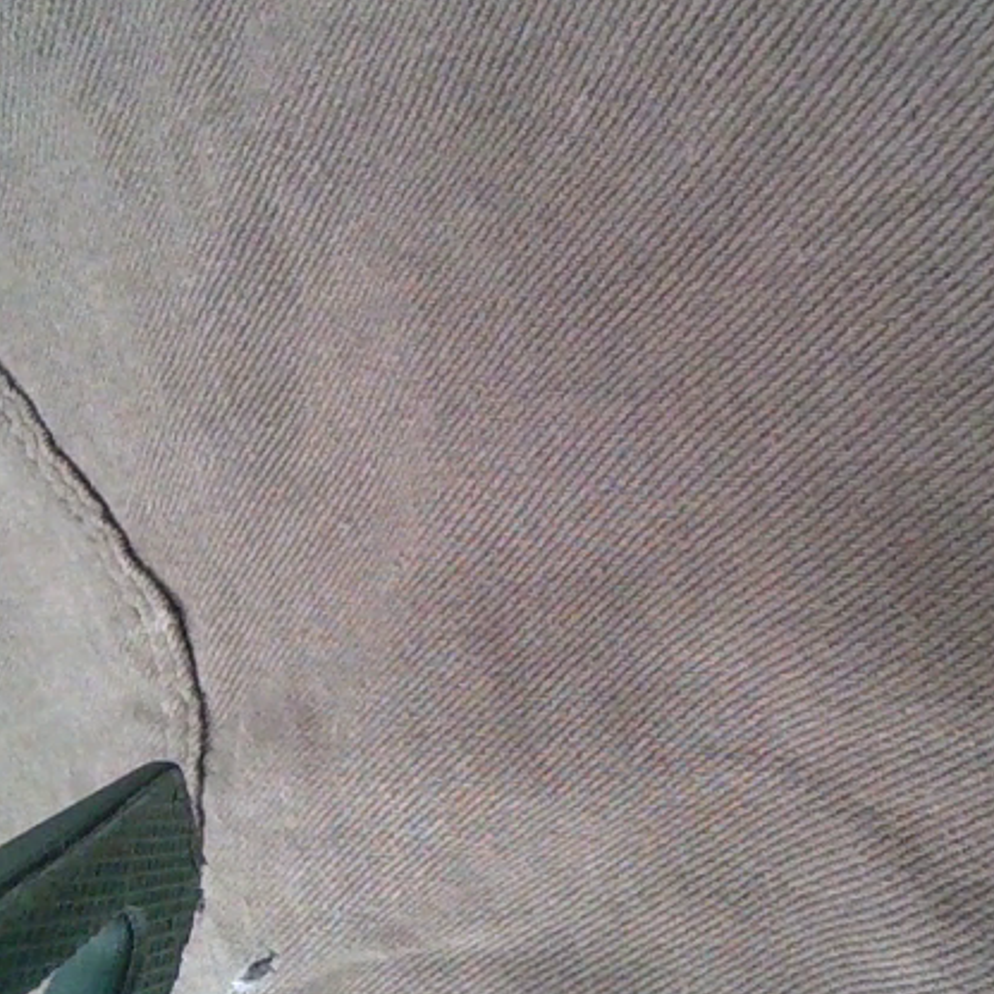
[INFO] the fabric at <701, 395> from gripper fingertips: 1.8 inches
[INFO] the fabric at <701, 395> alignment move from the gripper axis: right 0.3 inches, up 1.3 inches
